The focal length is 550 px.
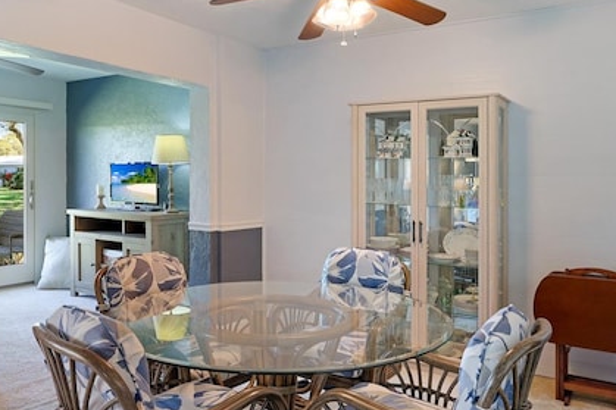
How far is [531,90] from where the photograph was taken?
3654mm

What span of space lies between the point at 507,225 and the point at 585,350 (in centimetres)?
88

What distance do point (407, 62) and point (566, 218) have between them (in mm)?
1526

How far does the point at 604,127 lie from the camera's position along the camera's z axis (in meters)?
3.45

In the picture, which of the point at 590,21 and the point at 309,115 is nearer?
the point at 590,21

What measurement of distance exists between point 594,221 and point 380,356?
226cm

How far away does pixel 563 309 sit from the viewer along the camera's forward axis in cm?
317

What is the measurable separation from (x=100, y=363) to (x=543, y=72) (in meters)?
3.29

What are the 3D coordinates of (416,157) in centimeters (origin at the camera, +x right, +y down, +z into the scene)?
(73, -32, 375)

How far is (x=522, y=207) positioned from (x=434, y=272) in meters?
0.72

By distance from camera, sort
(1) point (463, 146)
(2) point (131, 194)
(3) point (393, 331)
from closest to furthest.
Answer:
1. (3) point (393, 331)
2. (1) point (463, 146)
3. (2) point (131, 194)

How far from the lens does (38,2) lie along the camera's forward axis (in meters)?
2.95

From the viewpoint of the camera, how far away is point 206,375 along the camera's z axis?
2808 millimetres

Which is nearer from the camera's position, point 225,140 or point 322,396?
point 322,396

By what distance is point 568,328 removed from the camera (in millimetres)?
3156

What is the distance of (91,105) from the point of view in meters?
6.51

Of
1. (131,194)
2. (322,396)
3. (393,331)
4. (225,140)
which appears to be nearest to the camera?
(322,396)

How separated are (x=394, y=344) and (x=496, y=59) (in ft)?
8.12

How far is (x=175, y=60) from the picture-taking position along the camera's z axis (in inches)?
152

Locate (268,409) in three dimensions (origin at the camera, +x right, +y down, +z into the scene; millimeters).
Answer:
(-131, 663, 1824)

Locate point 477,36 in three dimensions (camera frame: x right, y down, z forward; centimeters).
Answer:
(116, -116, 380)

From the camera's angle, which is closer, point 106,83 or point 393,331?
point 393,331

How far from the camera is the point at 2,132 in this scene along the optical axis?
20.3 feet
